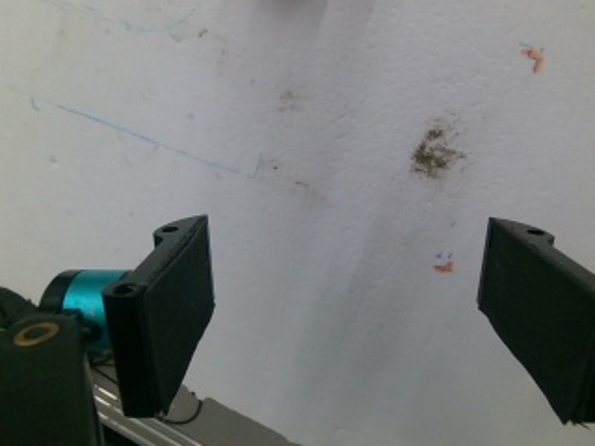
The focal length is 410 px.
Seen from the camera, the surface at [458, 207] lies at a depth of 18 cm.
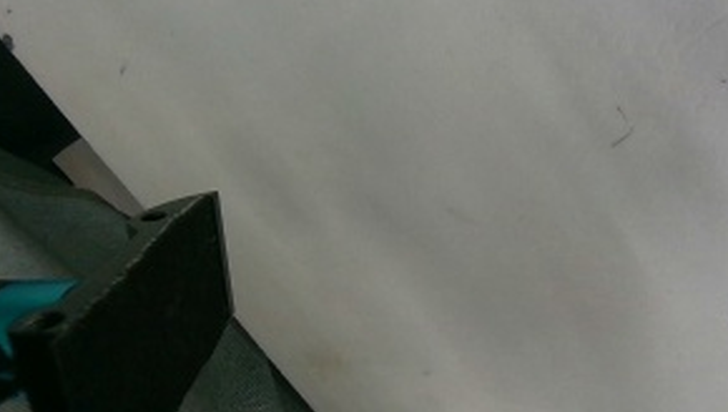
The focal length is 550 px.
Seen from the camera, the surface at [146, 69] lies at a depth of 10 cm.
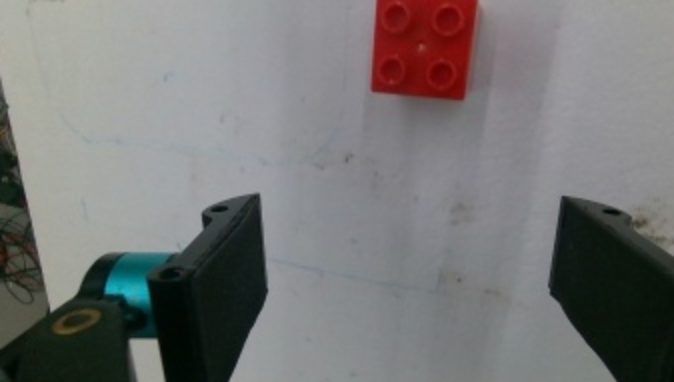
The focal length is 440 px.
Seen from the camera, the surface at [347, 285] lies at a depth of 21 cm.
